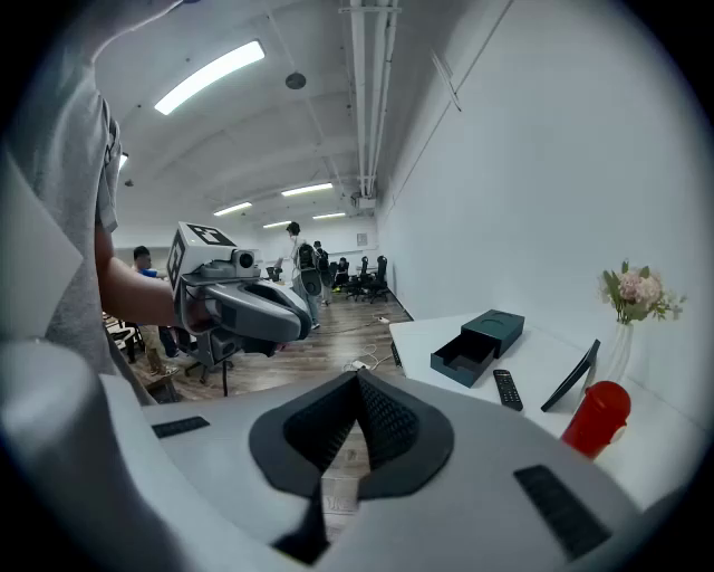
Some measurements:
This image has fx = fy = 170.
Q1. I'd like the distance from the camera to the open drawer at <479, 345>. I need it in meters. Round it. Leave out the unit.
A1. 0.5

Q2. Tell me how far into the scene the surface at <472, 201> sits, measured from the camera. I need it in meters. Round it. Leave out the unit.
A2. 0.9

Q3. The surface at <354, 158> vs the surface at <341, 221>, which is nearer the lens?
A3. surface at <354, 158>

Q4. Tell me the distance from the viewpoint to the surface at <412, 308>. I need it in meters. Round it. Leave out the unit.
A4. 2.6

